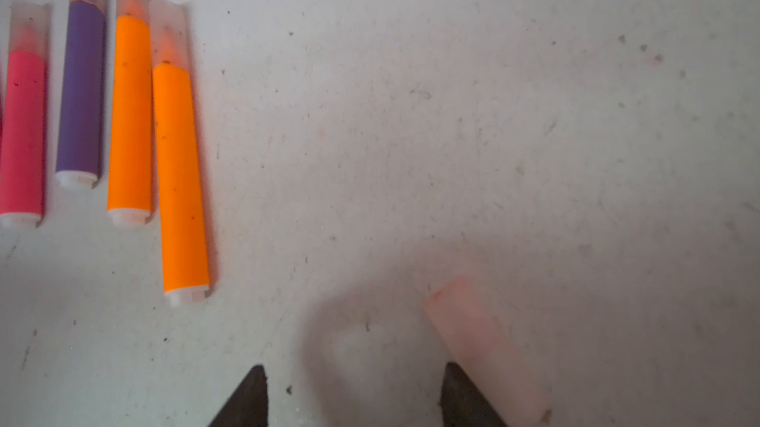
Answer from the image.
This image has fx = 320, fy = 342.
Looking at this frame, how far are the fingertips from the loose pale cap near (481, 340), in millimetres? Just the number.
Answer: 42
